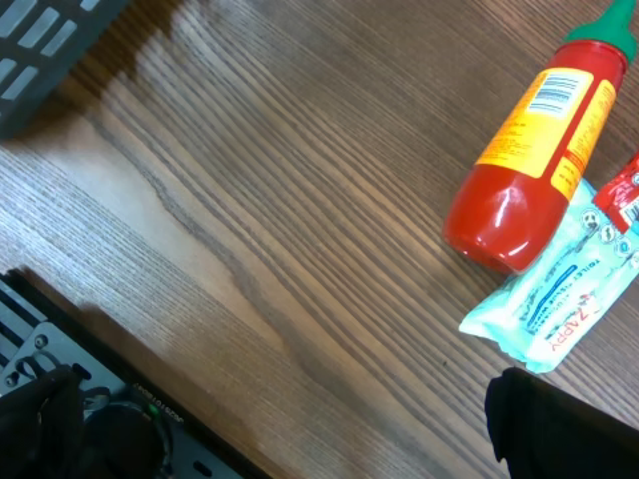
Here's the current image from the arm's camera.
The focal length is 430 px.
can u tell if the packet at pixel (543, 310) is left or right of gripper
Right.

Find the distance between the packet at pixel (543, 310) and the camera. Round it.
28 centimetres.

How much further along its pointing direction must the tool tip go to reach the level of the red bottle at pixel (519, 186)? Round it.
16 centimetres.

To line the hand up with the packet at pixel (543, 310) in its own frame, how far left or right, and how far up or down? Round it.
Right: 17 centimetres, then down: 9 centimetres.

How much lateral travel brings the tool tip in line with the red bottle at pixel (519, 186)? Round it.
Right: 13 centimetres.

